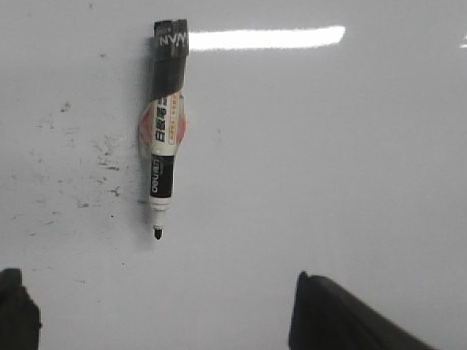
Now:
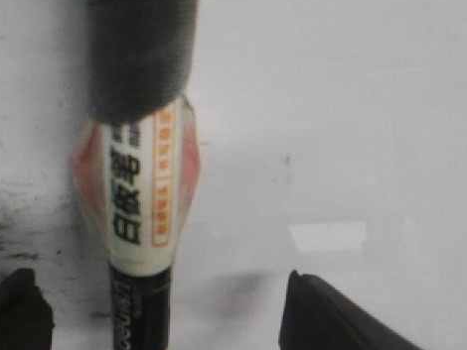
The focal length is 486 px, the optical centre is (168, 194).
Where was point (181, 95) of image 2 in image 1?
[179, 91]
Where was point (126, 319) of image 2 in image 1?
[156, 176]
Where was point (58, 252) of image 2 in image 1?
[127, 167]
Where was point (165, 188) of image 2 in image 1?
[173, 121]
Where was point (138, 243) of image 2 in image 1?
[163, 141]
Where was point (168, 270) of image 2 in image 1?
[172, 157]
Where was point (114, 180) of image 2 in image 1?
[157, 118]
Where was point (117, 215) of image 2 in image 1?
[157, 131]
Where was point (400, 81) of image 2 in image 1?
[256, 100]
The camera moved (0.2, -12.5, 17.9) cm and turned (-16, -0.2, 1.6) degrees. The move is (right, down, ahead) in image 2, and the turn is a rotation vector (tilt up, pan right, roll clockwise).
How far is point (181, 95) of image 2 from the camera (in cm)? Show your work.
Match in image 1: (179, 91)
Lens distortion: small
With the camera's turn undone = (179, 91) rotated by (16, 0.2, -1.6) degrees = (177, -64)
Shift in y = -64 − 95 = -159 px
Pixels from centre = -64 − 194 = -258 px
Depth = (focal length × move down − pixels from centre × move ahead) / shift = (486 × (-12.5) − (-258) × 17.9) / (-159) = (-6075 − (-4618.2)) / (-159) = -1456.8 / (-159) = 9.2 cm
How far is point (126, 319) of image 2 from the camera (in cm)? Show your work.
Match in image 1: (156, 176)
Lens distortion: small
With the camera's turn undone = (156, 176) rotated by (16, 0.2, -1.6) degrees = (155, 35)
Shift in y = 35 − 319 = -284 px
Pixels from centre = 35 − 194 = -159 px
Depth = (focal length × move down − pixels from centre × move ahead) / shift = (486 × (-12.5) − (-159) × 17.9) / (-284) = (-6075 − (-2846.1)) / (-284) = -3228.9 / (-284) = 11.4 cm
